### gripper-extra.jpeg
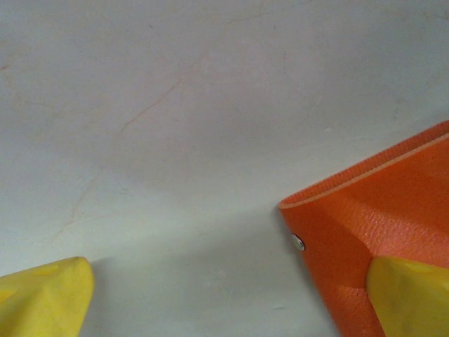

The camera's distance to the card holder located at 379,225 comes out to 87 mm.
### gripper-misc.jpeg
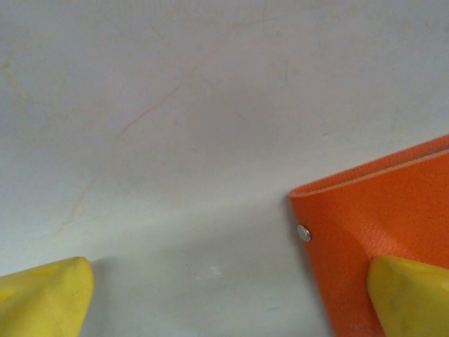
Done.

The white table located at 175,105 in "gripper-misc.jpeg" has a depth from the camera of 95 mm.
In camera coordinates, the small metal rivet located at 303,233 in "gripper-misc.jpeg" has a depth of 94 mm.
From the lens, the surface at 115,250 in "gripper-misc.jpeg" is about 104 mm away.
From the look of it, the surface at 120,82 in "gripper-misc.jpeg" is 94 mm from the camera.
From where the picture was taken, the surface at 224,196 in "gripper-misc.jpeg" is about 101 mm away.
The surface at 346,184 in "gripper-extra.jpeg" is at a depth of 86 mm.
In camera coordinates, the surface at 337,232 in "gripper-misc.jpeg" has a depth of 89 mm.
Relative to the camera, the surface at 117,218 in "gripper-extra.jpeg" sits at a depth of 100 mm.
